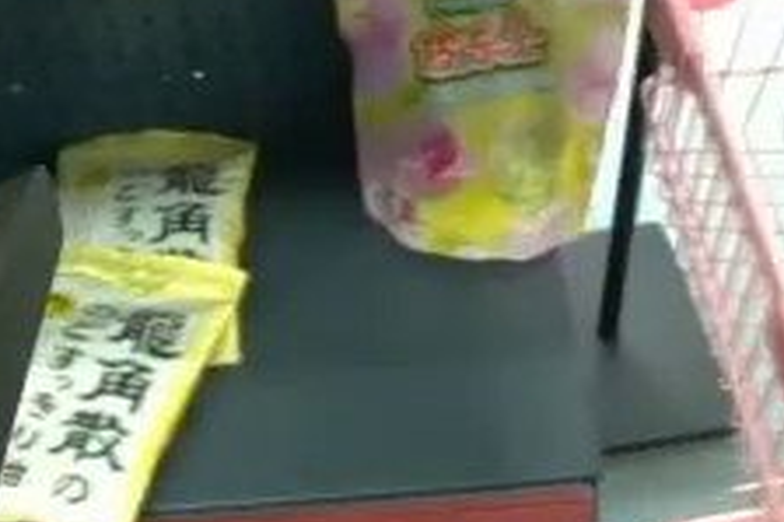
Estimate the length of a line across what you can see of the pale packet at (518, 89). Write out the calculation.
True size ≈ 15.8 cm
Endpoints: (351, 89), (617, 89)
Apparent size = 617 - 351 = 266 px
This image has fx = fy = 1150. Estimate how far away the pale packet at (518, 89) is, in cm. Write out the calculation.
Distance from the camera = focal length × true size / apparent size = 1150 × 15.8 / 266 = 68.3 cm
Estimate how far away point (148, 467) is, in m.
0.614
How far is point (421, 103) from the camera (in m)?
0.675
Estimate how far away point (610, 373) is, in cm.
124.6
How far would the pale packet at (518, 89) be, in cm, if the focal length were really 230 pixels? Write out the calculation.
Distance from the camera = focal length × true size / apparent size = 230 × 15.8 / 266 = 13.7 cm
